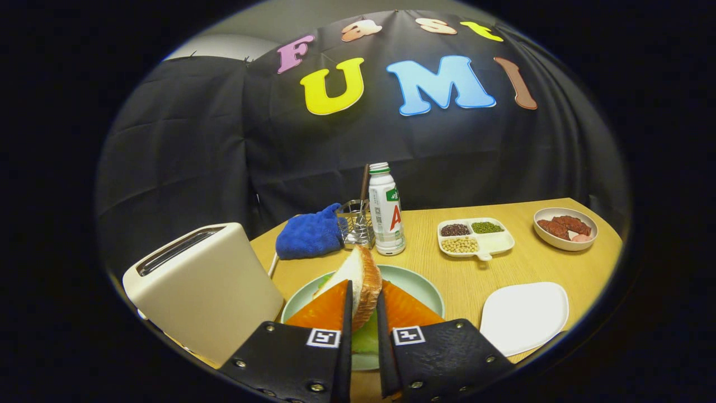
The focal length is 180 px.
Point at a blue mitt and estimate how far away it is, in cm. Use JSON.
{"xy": [309, 233], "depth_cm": 39.9}
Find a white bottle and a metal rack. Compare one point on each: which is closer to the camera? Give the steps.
White bottle: at (387, 209), depth ≈ 33.9 cm
Metal rack: at (354, 224), depth ≈ 39.9 cm
Depths: 33.9 < 39.9
Answer: white bottle
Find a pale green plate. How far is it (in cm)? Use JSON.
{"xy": [420, 285], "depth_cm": 22.2}
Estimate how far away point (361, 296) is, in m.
0.11
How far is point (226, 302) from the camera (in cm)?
12.0
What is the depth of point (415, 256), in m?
0.34
